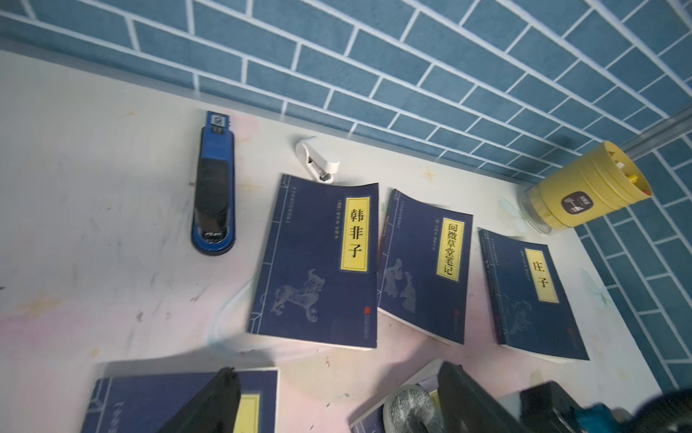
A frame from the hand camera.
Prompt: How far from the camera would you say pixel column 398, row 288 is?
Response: 30.5cm.

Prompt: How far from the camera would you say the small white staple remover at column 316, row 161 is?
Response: 31.4cm.

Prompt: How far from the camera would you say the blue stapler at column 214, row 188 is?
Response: 21.3cm.

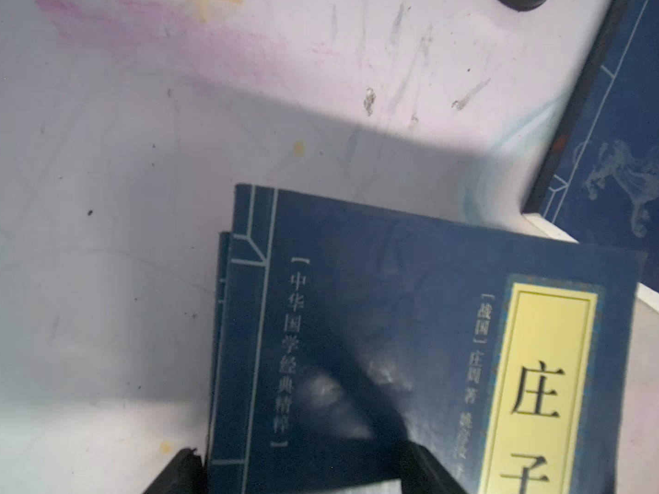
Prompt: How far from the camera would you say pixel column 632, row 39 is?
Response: 16.4cm.

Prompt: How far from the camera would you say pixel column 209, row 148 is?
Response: 10.6cm.

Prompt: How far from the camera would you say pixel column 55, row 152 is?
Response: 9.0cm.

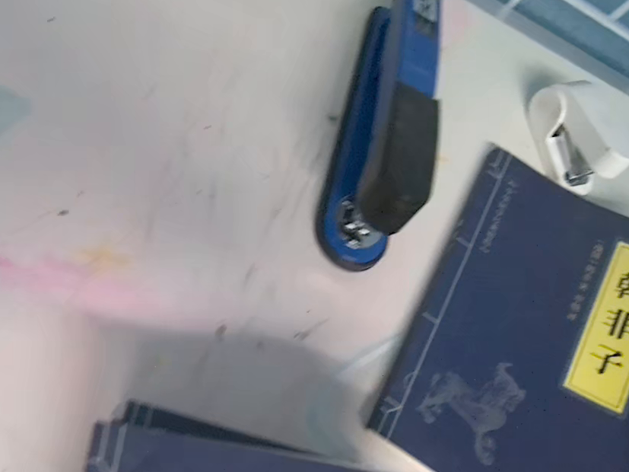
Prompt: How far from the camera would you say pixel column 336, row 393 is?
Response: 25.6cm.

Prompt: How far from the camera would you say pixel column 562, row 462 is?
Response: 26.9cm.

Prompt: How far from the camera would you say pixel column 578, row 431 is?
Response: 27.6cm.

